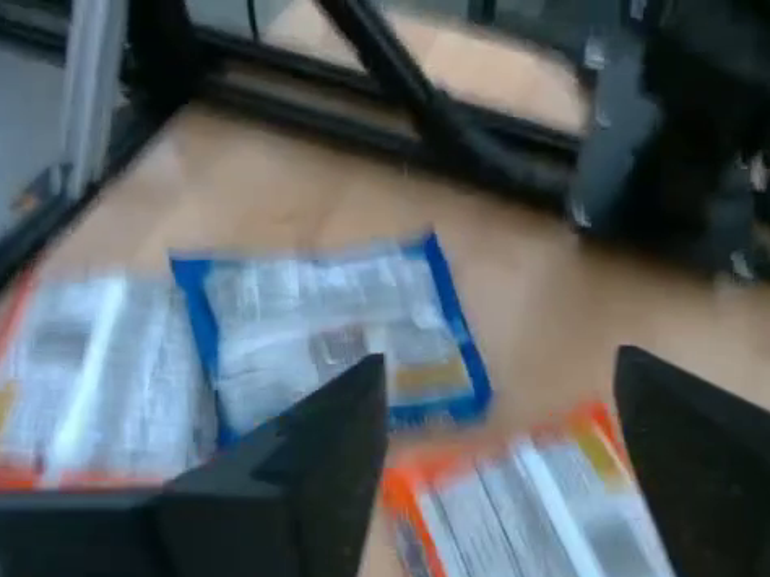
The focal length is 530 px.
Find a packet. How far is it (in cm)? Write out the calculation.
Position in the image: (291, 314)
Edges: (199, 349), (466, 326)
Size in pixels = sqrt((466 - 199)^2 + (349 - 326)^2) = 268 px
Physical size: about 13.2 cm
Depth = focal length * physical size / size in pixels = 530 * 13.2 / 268 = 26.1 cm
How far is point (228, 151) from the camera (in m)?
0.36
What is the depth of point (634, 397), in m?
0.10
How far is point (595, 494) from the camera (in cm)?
22.9
